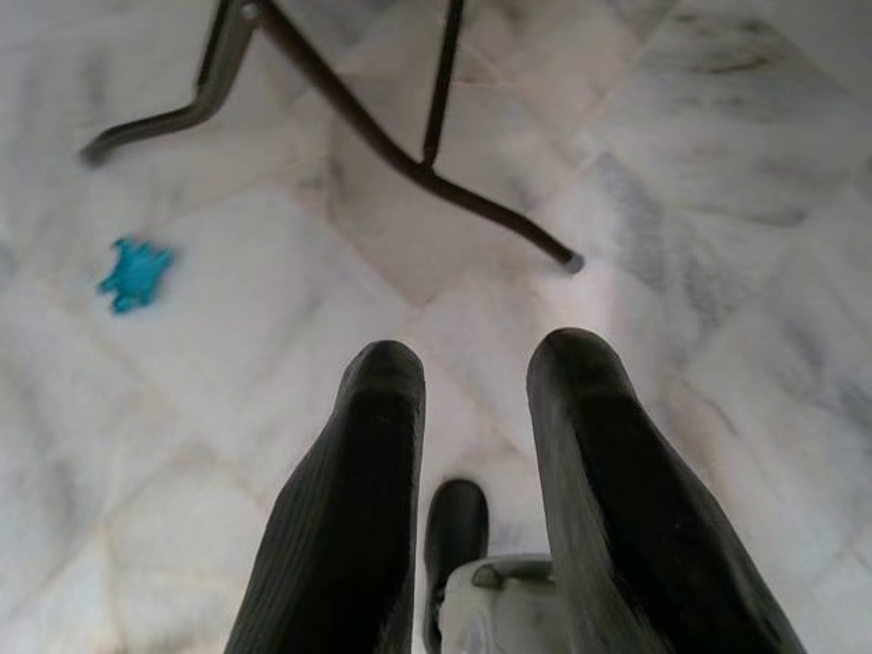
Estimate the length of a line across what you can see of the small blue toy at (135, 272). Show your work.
Real size ≈ 9.0 cm
Endpoints: (120, 313), (146, 243)
Apparent size = sqrt((146 - 120)^2 + (313 - 243)^2) = 75 px
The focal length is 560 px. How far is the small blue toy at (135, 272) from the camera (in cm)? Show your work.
Distance from the camera = focal length * real size / apparent size = 560 * 9.0 / 75 = 67.2 cm
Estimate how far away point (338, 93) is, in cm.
44.1
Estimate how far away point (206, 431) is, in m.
0.657
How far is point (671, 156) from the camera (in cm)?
79.8
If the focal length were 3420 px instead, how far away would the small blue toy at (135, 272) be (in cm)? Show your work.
Distance from the camera = focal length * real size / apparent size = 3420 * 9.0 / 75 = 410.4 cm
